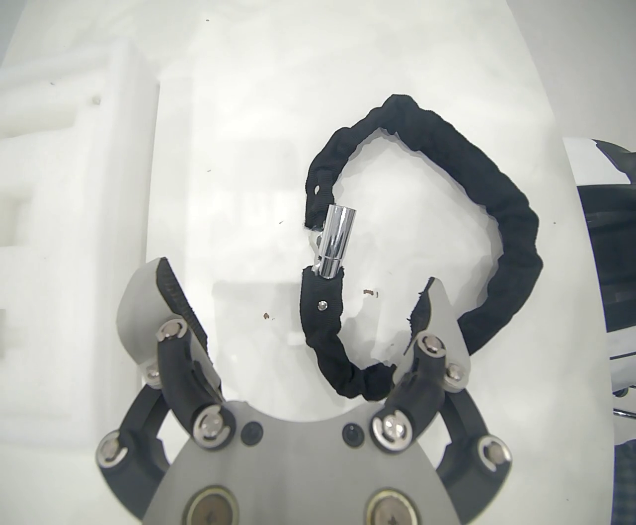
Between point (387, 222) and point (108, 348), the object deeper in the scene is point (387, 222).
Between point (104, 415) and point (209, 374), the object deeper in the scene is point (104, 415).
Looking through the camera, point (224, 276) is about 18.8 centimeters away.
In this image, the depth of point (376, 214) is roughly 19.5 centimeters.
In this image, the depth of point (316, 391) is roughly 17.4 centimeters.
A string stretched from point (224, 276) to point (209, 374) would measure 11.7 centimeters.
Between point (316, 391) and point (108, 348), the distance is 14.5 centimeters.
